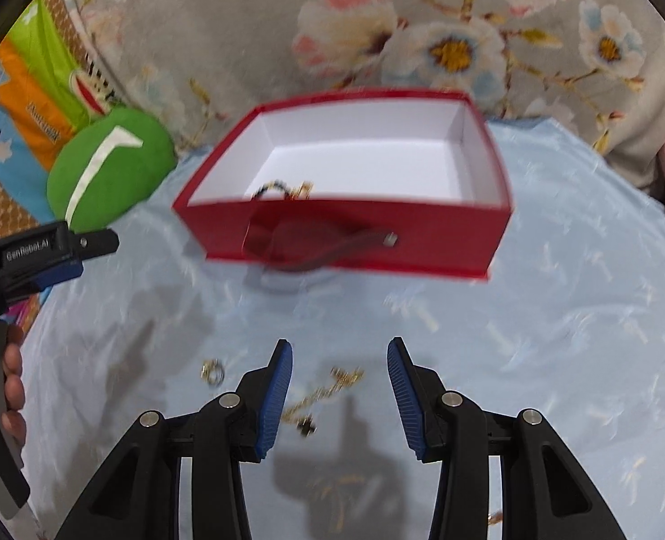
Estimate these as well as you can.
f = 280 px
Out of pixel (377,45) and pixel (330,484), which one is the farther away? Pixel (377,45).
Work out how far pixel (361,446) is from pixel (341,290). 5.6 in.
From the camera, how far is pixel (365,204)? 8.1 in.
Find the distance between pixel (361,446) and the camera. 6.5 in.
